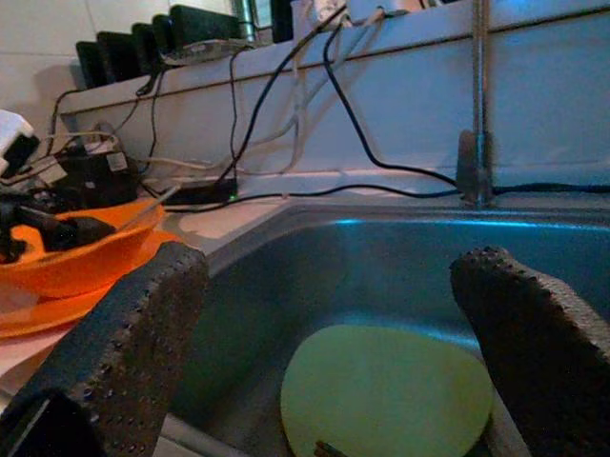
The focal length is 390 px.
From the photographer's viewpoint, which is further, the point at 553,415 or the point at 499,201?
the point at 499,201

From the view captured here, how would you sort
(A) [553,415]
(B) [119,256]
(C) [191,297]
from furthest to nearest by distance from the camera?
(B) [119,256], (C) [191,297], (A) [553,415]

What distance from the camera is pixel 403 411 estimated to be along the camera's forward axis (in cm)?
37.9

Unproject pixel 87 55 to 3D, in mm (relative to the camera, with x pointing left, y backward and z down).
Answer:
(478, -856, -375)

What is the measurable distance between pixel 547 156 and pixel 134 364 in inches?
20.42

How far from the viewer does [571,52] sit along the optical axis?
40.4 centimetres

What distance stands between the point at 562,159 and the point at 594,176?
0.037 m

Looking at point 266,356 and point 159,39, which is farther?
point 159,39

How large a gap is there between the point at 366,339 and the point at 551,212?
0.257m

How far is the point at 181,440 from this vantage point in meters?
0.222

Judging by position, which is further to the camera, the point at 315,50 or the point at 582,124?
the point at 315,50

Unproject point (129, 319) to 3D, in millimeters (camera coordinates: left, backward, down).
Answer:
(29, -65, 16)

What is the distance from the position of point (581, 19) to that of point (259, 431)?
1.771ft

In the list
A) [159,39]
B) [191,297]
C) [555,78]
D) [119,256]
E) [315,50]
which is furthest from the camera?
[159,39]

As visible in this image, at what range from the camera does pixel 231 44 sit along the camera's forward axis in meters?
0.584

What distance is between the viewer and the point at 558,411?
0.068m

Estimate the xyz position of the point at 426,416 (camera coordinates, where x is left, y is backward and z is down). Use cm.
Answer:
(-12.1, -36.9, 18.7)

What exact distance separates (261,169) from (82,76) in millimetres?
602

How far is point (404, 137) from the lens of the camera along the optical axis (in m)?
0.524

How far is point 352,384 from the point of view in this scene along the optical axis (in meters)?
0.426

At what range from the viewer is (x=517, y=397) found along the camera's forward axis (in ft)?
0.259

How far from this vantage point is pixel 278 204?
60.4cm

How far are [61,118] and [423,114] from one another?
832 mm
